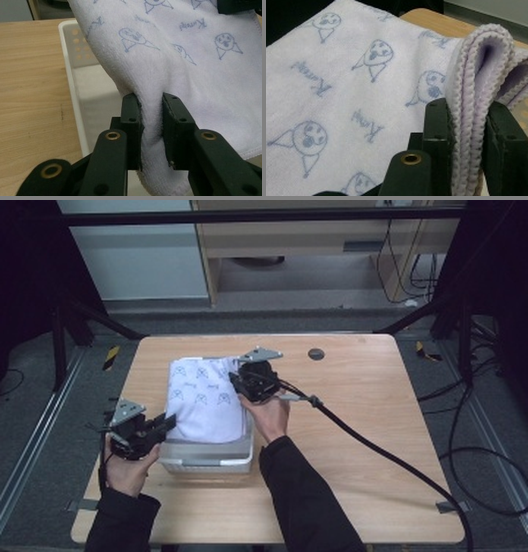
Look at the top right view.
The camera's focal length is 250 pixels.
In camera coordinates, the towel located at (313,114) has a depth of 14 centimeters.
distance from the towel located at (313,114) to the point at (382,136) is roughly 5 centimeters
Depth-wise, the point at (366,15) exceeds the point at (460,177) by 9 centimeters.
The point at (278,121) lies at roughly 14 centimeters from the camera.
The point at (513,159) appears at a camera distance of 7 centimeters.
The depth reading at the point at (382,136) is 11 centimeters.
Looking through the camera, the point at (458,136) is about 9 centimeters away.
